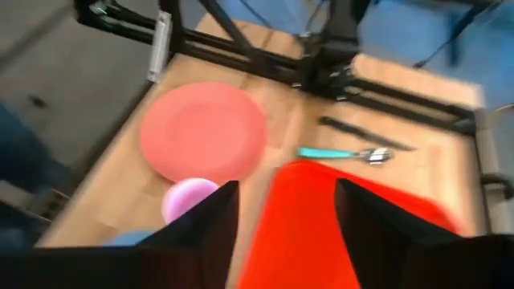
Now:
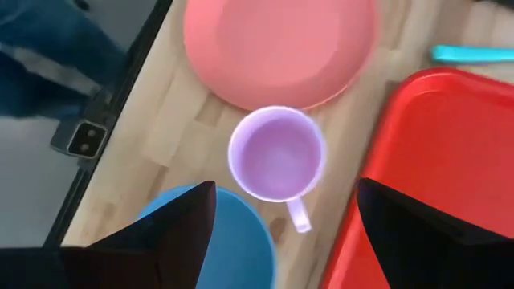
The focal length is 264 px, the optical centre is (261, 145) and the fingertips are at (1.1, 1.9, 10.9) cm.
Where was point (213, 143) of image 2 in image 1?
[152, 208]
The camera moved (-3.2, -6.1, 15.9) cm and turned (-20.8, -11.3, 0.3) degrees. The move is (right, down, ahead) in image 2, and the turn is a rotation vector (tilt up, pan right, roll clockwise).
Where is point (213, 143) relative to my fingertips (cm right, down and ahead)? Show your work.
Same point in image 1: (152, 208)
Lens distortion: small
Corrected for the turn = (152, 208) rotated by (20.8, 11.3, -0.3) degrees = (211, 110)
Disparity in y = 110 - 143 = -33 px
Pixels from centre = 110 - 145 = -35 px
Depth = (focal length * move down - pixels from centre * move ahead) / disparity = (264 * (-6.1) - (-35) * 15.9) / (-33) = (-1610.4 - (-556.5)) / (-33) = -1053.9 / (-33) = 31.9 cm
Right of the camera = (x - centre x) * depth / focal length = (213 - 261) * 31.9 / 264 = -5.8 cm
Down from the camera = (y - centre y) * depth / focal length = (143 - 145) * 31.9 / 264 = -0.2 cm
From the fingertips = (right, down, depth) - fingertips = (-5.8, -0.2, 31.9) - (1.1, 1.9, 10.9) = (-6.9, -2.1, 21.0) cm
Between the fingers? no
